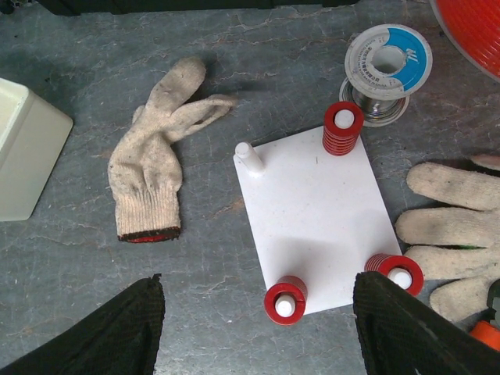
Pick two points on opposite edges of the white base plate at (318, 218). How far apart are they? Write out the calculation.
Real size ≈ 15.8 cm
Edges: (291, 136), (344, 305)
Size in the image = √((344 - 291)² + (305 - 136)²) = 177 px
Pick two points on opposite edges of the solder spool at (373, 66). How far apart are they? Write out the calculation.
Real size ≈ 6.1 cm
Edges: (348, 49), (412, 93)
Size in the image = √((412 - 348)² + (93 - 49)²) = 78 px
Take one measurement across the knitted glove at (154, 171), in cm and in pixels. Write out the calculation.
Real size ≈ 19.4 cm
Edges: (125, 240), (202, 63)
Size in the image = √((202 - 125)² + (240 - 63)²) = 193 px
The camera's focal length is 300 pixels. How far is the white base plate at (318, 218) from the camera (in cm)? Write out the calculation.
Distance from the camera = focal length × real size / size in the image = 300 × 15.8 / 177 = 26.8 cm
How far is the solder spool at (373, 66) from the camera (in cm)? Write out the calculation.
Distance from the camera = focal length × real size / size in the image = 300 × 6.1 / 78 = 23.5 cm
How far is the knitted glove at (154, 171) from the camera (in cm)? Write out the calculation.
Distance from the camera = focal length × real size / size in the image = 300 × 19.4 / 193 = 30.2 cm
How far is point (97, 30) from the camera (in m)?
0.38
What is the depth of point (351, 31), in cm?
31.2
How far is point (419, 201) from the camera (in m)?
0.27
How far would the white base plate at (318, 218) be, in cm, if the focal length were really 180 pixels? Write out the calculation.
Distance from the camera = focal length × real size / size in the image = 180 × 15.8 / 177 = 16.1 cm
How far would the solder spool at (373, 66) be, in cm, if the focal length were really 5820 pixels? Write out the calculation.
Distance from the camera = focal length × real size / size in the image = 5820 × 6.1 / 78 = 455.2 cm
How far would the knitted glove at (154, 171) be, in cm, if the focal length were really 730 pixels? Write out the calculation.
Distance from the camera = focal length × real size / size in the image = 730 × 19.4 / 193 = 73.4 cm
